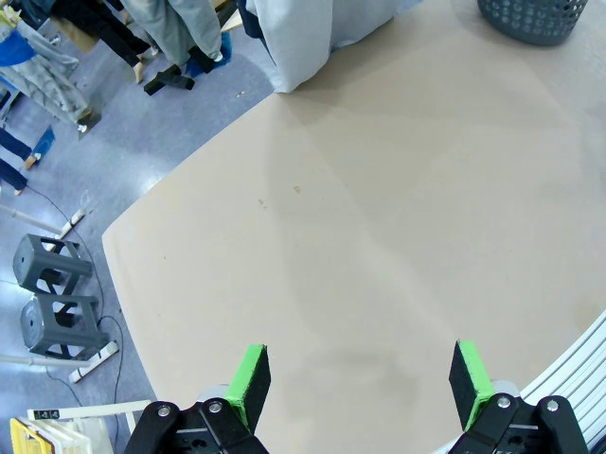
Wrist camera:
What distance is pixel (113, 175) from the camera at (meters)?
1.917 meters
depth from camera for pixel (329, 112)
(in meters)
0.507 meters
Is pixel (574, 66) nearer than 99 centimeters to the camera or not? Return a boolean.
True
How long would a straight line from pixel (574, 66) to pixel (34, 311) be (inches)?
83.0 inches
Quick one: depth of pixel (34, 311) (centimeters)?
129.5 centimeters
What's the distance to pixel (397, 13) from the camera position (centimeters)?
52.3 centimeters
